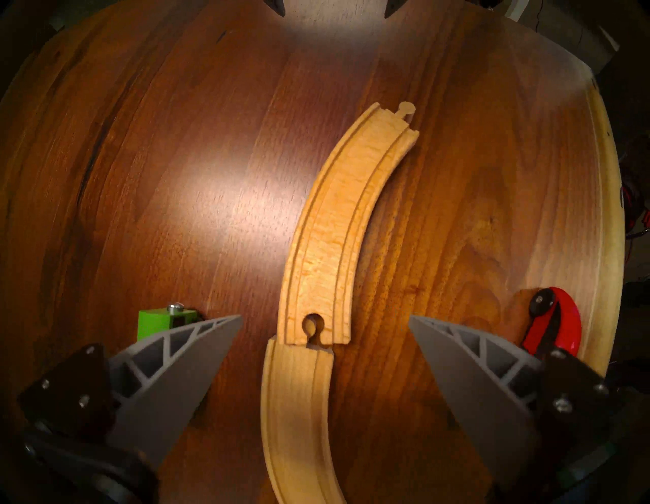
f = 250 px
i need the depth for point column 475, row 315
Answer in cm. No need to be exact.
15 cm.
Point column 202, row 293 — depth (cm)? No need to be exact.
16 cm.
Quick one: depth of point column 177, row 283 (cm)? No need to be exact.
16 cm.
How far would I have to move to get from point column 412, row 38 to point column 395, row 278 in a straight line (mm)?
210 mm.
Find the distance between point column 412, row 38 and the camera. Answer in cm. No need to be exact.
19 cm.
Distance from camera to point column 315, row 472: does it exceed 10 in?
No.
